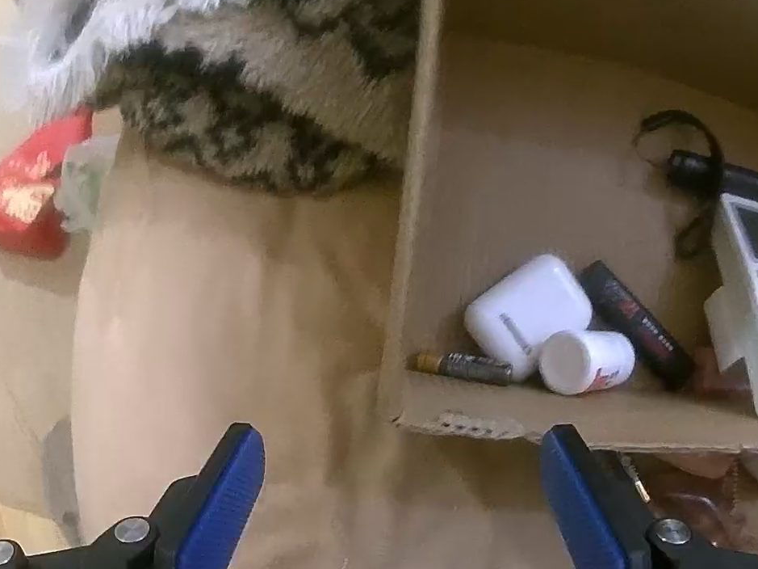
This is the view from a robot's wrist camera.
Query: Using a heat-style depth colormap where near is light and far is dark, would the white bottle seen at (575,363) or the red pack seen at (10,210) be the darker patch? Answer the white bottle seen at (575,363) or the red pack seen at (10,210).
Result: the red pack
Query: From the camera's view, would pushing the red pack seen at (10,210) on its left side make it slide toward the white bottle seen at (575,363)?
Result: yes
Query: If this photo were turned upside down, which would then appear higher in it: the red pack seen at (10,210) or the white bottle seen at (575,363)?
Result: the white bottle
Query: If this image were shown on a transparent display and viewed from its front, is the white bottle seen at (575,363) to the right or left of the red pack seen at (10,210)?
Result: right
Query: Suppose a haze effect is added that grows stronger toward the top of the picture; which of the red pack seen at (10,210) or the white bottle seen at (575,363) looks hazier?
Result: the red pack
